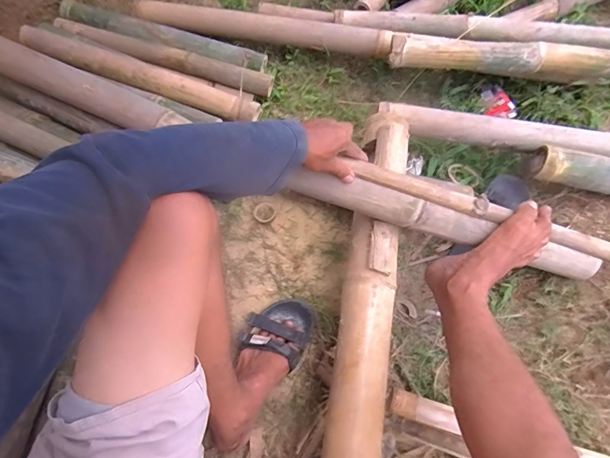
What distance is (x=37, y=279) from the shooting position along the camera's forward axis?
0.229m

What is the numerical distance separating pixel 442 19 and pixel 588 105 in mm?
432

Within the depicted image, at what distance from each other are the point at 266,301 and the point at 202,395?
353 mm

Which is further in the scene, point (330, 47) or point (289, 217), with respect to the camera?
point (330, 47)

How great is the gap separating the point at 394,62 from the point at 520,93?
360 mm

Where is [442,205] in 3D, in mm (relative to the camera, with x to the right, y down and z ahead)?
(231, -39, 670)

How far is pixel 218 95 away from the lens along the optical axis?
91.1 centimetres

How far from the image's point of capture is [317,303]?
80.7 cm

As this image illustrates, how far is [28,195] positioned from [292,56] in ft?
3.224

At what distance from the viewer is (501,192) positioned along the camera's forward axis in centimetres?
91.0

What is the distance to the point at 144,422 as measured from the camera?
1.249 feet

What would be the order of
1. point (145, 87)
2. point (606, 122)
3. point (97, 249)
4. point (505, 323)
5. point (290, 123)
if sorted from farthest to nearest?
point (606, 122) → point (145, 87) → point (505, 323) → point (290, 123) → point (97, 249)

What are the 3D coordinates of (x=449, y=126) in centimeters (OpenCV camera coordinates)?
(32.2, -23.1, 89.4)

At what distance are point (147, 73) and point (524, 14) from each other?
105.5 cm

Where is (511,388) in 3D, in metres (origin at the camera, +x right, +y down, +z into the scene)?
(0.239, 0.186, 0.463)

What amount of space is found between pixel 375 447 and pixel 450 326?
212 millimetres

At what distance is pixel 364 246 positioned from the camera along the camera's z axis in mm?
700

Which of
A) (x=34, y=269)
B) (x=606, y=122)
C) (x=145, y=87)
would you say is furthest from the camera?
(x=606, y=122)

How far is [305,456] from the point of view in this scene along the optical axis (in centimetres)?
68.1

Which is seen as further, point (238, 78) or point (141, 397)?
point (238, 78)

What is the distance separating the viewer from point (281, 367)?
0.695m

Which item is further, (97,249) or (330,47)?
(330,47)

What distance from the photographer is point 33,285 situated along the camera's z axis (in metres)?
0.226
